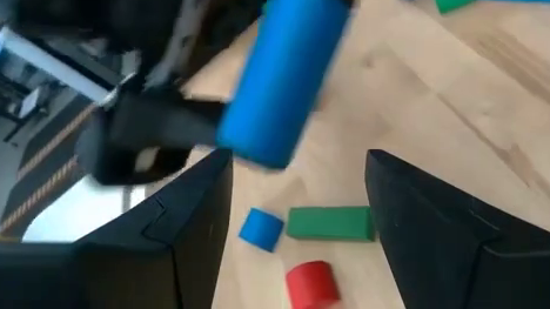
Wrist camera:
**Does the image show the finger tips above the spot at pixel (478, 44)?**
No.

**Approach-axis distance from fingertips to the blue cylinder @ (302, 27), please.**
Something like 1.3 inches.

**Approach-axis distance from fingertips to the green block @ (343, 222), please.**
Something like 5.8 inches.

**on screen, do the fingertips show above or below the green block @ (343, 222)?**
In the picture, the fingertips are above the green block @ (343, 222).

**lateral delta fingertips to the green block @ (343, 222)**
Just about 1.8 inches to the right.

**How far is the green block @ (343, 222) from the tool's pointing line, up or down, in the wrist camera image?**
That's 5.2 inches down, gripper frame.

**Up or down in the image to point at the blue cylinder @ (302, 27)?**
The answer is up.

